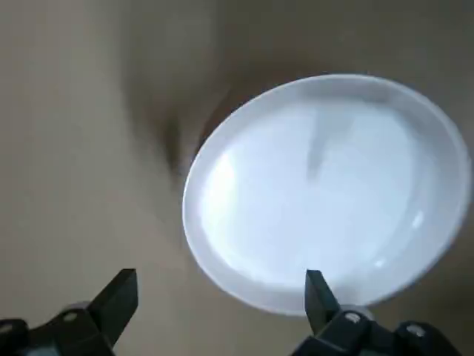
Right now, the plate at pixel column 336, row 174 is 11.6cm from the gripper tips.
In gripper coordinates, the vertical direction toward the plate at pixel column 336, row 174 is up.
